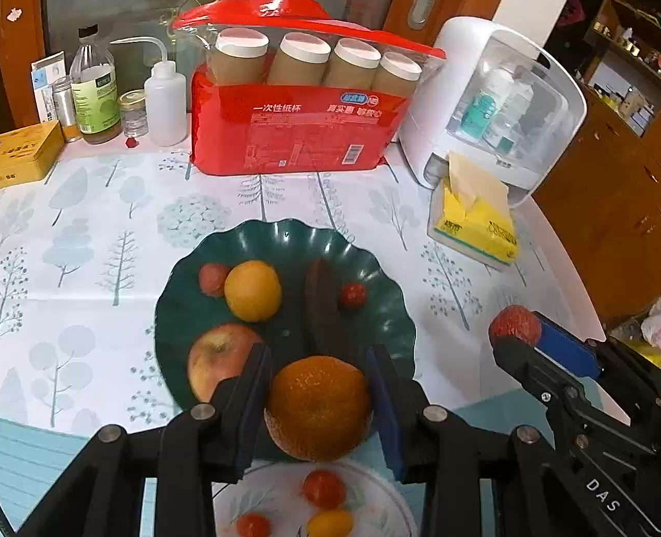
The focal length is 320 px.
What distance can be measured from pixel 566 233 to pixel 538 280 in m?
1.53

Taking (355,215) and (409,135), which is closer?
(355,215)

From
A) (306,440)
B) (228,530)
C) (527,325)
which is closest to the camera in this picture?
(306,440)

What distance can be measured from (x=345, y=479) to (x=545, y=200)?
6.744ft

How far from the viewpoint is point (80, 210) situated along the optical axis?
30.5 centimetres

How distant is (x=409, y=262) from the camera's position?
390mm

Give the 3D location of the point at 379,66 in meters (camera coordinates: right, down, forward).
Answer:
(0.063, -0.247, 0.330)

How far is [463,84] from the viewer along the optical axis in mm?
341

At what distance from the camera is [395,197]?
1.507 feet

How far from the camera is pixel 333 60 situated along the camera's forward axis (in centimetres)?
30.4

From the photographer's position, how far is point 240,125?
0.32m

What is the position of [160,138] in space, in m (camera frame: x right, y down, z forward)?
(-0.250, -0.196, 0.395)

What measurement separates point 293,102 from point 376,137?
14.0cm

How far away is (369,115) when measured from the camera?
1.207ft

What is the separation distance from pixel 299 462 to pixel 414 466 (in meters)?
0.20

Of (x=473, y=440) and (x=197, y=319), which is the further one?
(x=197, y=319)

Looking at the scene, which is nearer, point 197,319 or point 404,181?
point 197,319

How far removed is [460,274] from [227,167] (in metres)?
0.34

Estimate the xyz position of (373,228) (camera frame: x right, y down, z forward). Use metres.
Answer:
(0.056, -0.052, 0.408)

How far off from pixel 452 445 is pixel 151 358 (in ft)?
0.86

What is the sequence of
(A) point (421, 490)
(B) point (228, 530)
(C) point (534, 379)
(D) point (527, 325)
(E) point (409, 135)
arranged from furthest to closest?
(E) point (409, 135)
(A) point (421, 490)
(B) point (228, 530)
(D) point (527, 325)
(C) point (534, 379)

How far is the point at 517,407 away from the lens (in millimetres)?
309

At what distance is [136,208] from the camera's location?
1.082 feet
